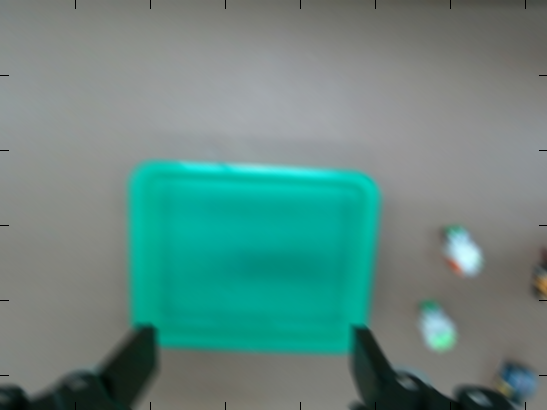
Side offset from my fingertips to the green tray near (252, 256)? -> 2.5 cm left
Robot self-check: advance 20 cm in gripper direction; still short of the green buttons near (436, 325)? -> yes
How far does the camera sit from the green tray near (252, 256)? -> 48.6 cm
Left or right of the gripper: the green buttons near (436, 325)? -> right
